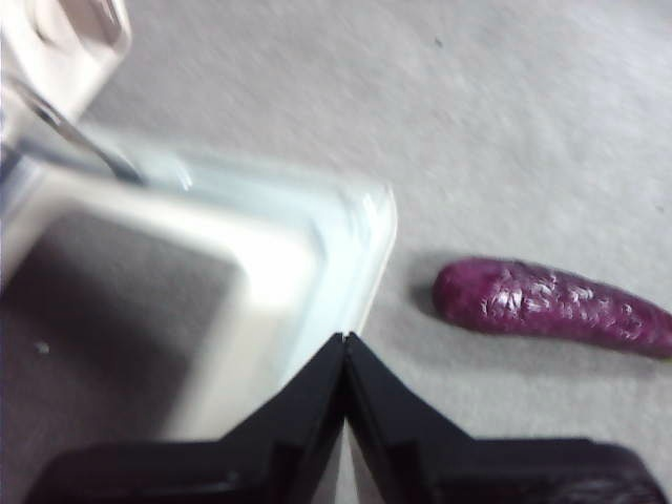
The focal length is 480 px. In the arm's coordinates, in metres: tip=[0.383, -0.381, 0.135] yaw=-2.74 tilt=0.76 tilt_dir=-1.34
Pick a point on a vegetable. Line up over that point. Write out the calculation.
Vegetable: pixel (481, 294)
Going straight down, the gripper lands at: (306, 405)
Error right in the picture: about 0.082 m
Error up in the picture: about 0.051 m
Picture right, in the arm's axes = (cos(yaw), sin(yaw)) = (cos(-2.74), sin(-2.74)) = (-0.920, -0.391)
Picture up, in the arm's axes = (-sin(yaw), cos(yaw)) = (0.391, -0.920)
Move = error right * picture right + error up * picture up = 0.082 * (-0.920, -0.391) + 0.051 * (0.391, -0.920) = (-0.055, -0.079) m
Goal = tip + move = (0.383, -0.381) + (-0.055, -0.079) = (0.328, -0.460) m
Length of the move = sqrt((-0.055)^2 + (-0.079)^2) = 0.096 m
Already lined up (within 0.02 m)? 0.096 >= 0.02, so no
